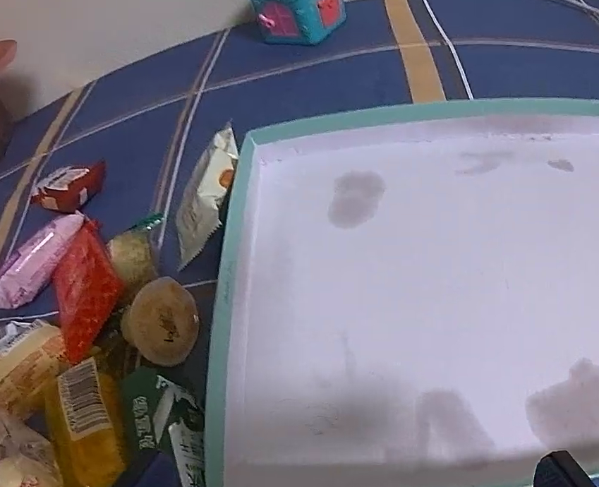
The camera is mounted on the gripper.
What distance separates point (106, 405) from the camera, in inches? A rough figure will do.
8

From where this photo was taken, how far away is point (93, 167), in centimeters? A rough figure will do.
36

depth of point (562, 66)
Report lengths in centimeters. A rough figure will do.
32

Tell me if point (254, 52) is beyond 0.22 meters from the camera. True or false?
True.

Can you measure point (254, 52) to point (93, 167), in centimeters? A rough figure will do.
21

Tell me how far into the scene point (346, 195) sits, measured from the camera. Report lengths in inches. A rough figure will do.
11

